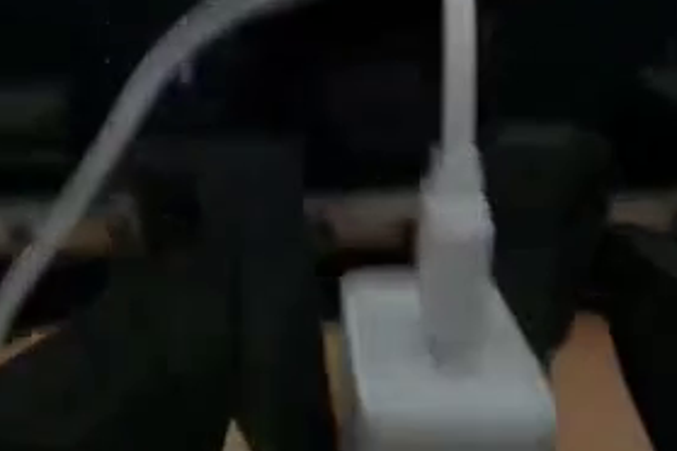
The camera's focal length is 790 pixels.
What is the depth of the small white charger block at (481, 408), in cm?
9.0
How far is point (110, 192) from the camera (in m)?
0.165
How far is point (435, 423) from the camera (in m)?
0.089
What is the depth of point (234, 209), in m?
0.154
